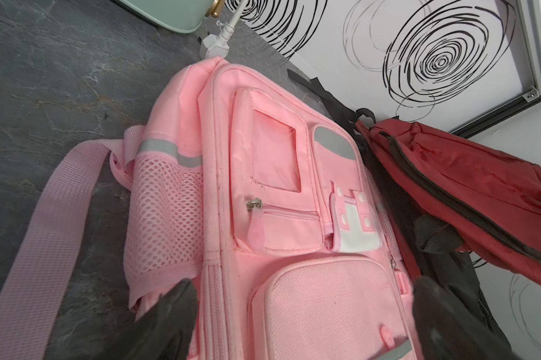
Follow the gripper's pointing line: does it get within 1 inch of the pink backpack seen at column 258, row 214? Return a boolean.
false
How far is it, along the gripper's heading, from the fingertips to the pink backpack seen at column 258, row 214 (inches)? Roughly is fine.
3 inches
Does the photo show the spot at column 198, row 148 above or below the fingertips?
above
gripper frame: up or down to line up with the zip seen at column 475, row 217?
down
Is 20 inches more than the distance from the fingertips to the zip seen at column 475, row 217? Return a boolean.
true
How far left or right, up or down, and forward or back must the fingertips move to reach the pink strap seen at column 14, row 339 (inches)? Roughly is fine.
6 inches left / 2 inches down / 0 inches forward
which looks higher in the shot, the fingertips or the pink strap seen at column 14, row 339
the fingertips
